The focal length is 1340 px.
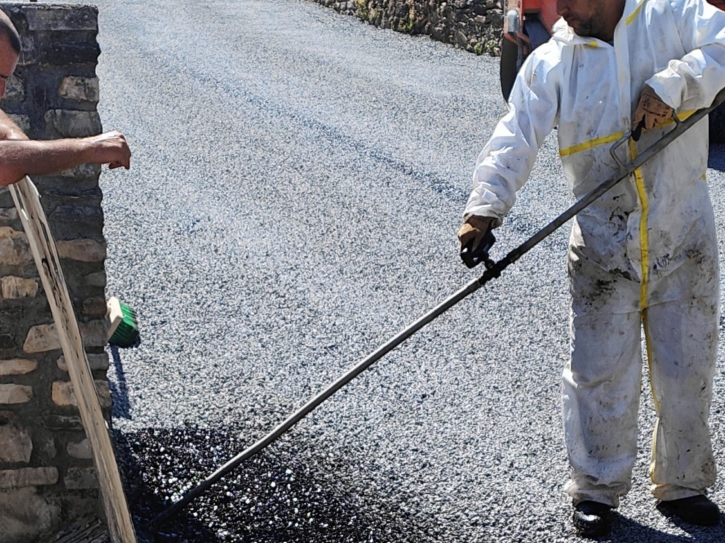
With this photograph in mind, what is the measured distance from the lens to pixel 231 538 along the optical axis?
14.5 feet

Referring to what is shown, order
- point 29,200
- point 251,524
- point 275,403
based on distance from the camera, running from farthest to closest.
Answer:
point 275,403, point 251,524, point 29,200

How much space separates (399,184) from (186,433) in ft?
13.4

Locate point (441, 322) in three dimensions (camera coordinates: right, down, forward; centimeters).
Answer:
(38, 25, 645)

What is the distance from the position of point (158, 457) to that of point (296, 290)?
205 cm

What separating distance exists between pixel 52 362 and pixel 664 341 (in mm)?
2017

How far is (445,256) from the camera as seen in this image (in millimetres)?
7393

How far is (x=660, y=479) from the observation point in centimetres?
436

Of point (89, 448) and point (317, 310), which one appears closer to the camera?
point (89, 448)

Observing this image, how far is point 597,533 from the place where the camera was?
4234 millimetres

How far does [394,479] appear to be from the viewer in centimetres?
472

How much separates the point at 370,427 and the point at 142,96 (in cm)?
739

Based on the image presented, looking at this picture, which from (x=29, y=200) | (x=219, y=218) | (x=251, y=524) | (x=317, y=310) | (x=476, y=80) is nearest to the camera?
(x=29, y=200)

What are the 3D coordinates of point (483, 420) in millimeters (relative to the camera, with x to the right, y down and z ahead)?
(471, 582, 5215)

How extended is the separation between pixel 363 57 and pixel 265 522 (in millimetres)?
10512

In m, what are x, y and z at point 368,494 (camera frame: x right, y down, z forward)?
(0.02, 0.77, 4.61)

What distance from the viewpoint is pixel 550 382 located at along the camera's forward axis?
5.59 meters

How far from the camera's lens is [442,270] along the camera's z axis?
715 cm

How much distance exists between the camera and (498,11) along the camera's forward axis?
1481cm

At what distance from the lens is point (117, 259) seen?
24.5ft

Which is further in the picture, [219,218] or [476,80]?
[476,80]

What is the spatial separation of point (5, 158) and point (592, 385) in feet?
6.65

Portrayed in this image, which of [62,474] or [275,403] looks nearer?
[62,474]
